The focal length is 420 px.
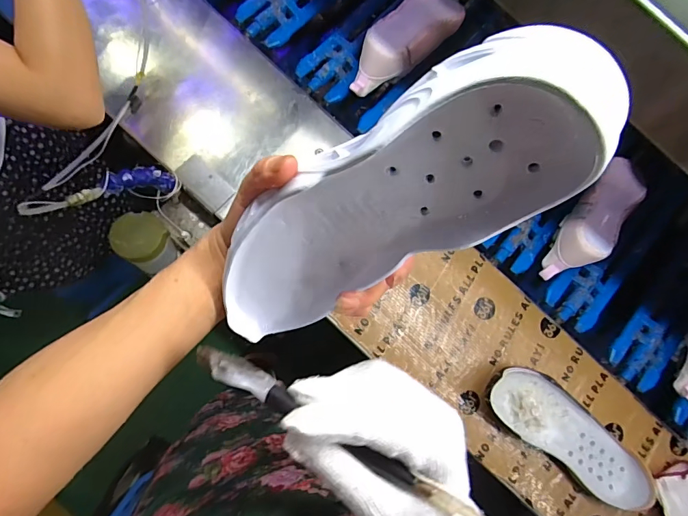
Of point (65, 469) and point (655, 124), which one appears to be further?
point (655, 124)

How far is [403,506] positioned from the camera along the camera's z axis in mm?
236

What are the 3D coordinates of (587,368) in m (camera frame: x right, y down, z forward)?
(0.367, 0.166, 0.631)

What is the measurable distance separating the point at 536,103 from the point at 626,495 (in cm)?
63.7

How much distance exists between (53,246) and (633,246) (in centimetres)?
100.8

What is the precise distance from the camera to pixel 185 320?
11.38 inches

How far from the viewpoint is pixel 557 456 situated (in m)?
0.59

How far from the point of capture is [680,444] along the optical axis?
610 millimetres

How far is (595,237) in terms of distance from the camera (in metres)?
0.60

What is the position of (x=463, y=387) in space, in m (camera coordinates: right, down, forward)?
(0.176, 0.191, 0.621)

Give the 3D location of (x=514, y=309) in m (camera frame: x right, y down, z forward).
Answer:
(0.260, 0.079, 0.640)

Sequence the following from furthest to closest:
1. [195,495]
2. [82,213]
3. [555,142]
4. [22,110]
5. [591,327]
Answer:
[82,213]
[591,327]
[22,110]
[195,495]
[555,142]

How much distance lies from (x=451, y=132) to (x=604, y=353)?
0.65 m

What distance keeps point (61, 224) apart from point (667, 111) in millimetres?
1010

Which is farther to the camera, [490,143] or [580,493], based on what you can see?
[580,493]

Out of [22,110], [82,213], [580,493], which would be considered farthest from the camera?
[82,213]

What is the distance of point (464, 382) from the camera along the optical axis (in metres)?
0.62

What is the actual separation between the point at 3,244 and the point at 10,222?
0.238 feet

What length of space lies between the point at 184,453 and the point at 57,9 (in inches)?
19.70

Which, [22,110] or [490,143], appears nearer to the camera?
[490,143]

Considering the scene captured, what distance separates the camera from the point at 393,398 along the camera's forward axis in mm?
259

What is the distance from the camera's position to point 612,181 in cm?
64.9

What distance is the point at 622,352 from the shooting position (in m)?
0.68
